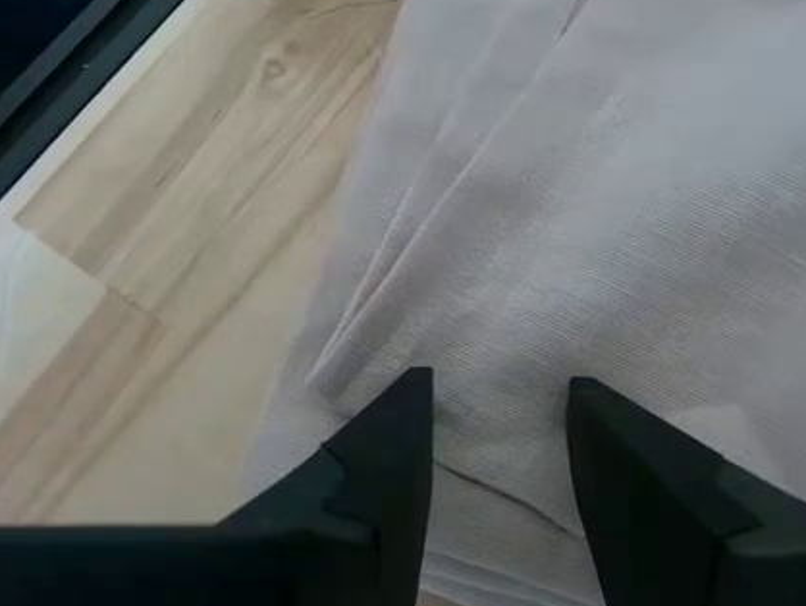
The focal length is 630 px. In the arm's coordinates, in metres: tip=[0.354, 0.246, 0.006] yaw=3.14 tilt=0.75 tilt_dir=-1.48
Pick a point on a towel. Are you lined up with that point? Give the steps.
Towel: pixel (716, 213)
Where the gripper would land if lowered vertically: (506, 396)
Error right in the image ≈ 0.038 m
Error up in the image ≈ 0.031 m
Image right, in the arm's axes = (cos(yaw), sin(yaw)) = (cos(3.14), sin(3.14)) = (-1.000, 0.002)
Image up, in the arm's axes = (-sin(yaw), cos(yaw)) = (-0.002, -1.000)
Move = error right · image right + error up · image up = 0.038 · (-1.000, 0.002) + 0.031 · (-0.002, -1.000) = (-0.038, -0.031) m
Target = tip + move = (0.354, 0.246) + (-0.038, -0.031) = (0.316, 0.215) m
Length of the move = √((-0.038)² + (-0.031)²) = 0.049 m
Lined up (within 0.02 m)? 0.049 ≥ 0.02, so no
